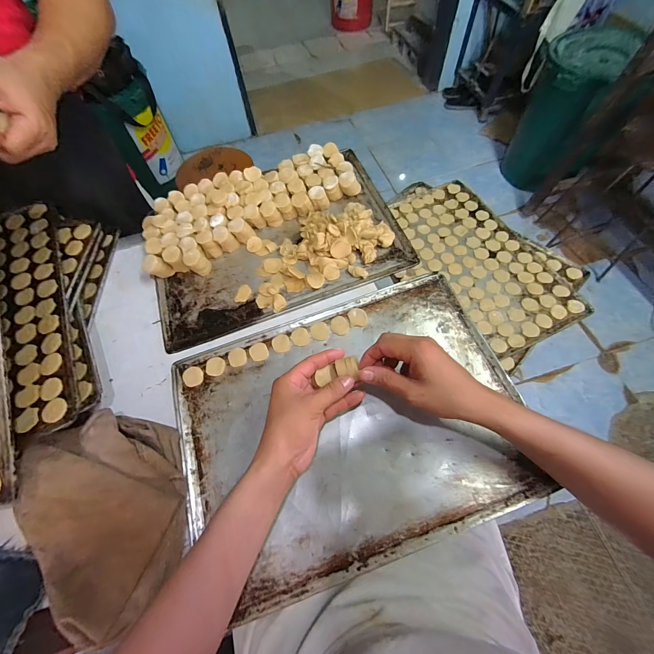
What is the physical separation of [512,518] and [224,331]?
1123 millimetres

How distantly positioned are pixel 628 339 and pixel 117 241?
1.84m

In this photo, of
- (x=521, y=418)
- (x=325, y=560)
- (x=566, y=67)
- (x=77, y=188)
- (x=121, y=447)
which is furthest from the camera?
(x=566, y=67)

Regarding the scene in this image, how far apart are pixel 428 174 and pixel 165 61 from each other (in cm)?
164.3

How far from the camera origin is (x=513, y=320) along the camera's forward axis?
1.977 feet

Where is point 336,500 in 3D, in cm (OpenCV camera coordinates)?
(1.2, 21.6, 36.9)

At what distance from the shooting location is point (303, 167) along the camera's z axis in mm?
594

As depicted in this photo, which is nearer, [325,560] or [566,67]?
[325,560]

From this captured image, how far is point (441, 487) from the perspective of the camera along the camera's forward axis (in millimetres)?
366

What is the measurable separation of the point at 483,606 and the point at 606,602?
0.93 m

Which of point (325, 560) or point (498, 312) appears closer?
point (325, 560)

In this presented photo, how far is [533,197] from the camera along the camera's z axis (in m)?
1.47

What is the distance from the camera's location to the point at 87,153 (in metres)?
0.59

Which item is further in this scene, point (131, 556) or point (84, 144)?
point (84, 144)

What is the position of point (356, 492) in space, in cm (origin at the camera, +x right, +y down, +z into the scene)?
(3.7, 20.7, 37.2)

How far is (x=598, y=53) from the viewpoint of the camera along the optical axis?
1.23m

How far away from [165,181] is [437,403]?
1.93m

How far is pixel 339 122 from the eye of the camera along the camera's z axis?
2060mm

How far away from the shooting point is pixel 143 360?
0.48 m

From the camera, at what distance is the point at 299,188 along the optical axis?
0.56 meters

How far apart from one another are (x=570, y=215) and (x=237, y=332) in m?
1.85

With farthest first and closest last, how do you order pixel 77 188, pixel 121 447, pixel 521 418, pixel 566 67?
pixel 566 67 > pixel 77 188 > pixel 121 447 > pixel 521 418

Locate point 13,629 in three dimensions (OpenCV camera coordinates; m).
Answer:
(-0.338, 0.326, 0.320)
